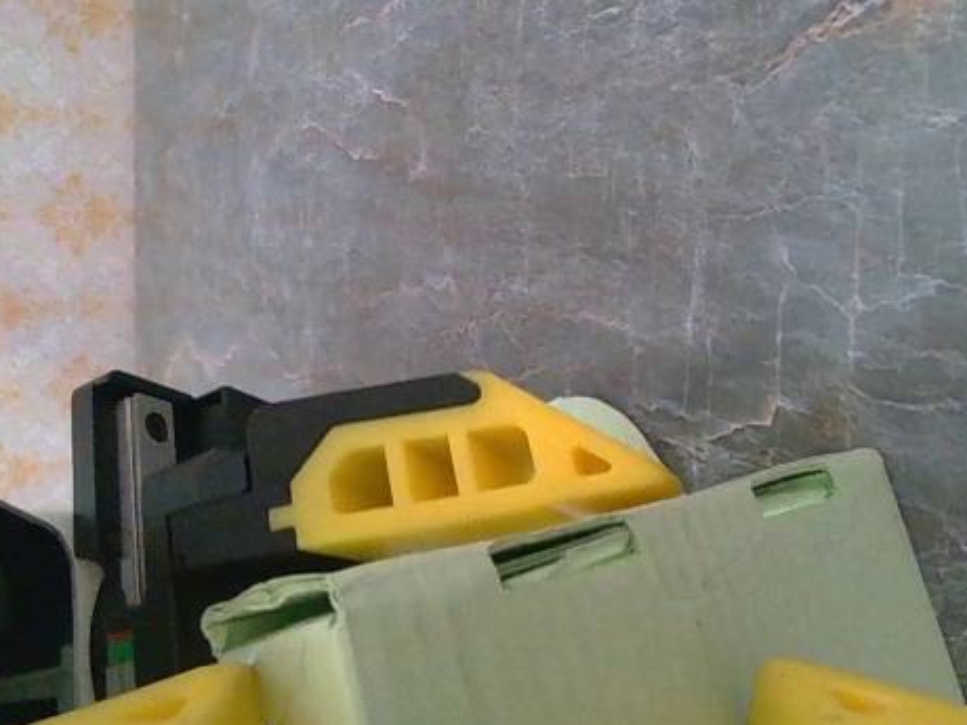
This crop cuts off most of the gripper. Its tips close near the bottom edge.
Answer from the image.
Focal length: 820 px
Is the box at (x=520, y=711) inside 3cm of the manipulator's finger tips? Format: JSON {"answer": true}
